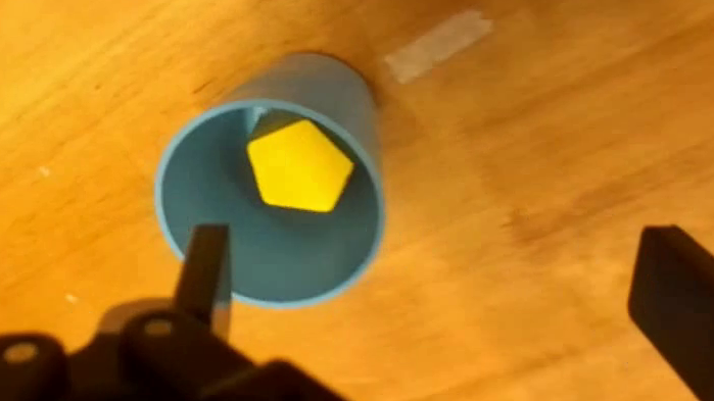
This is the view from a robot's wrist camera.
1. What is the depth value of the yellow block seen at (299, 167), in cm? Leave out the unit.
28.4
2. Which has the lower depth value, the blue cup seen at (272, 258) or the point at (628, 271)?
blue cup seen at (272, 258)
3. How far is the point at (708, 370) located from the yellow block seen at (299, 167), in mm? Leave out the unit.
173
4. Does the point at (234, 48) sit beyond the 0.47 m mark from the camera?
No
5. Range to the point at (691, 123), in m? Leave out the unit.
0.330
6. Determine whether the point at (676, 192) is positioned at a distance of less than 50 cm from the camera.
Yes
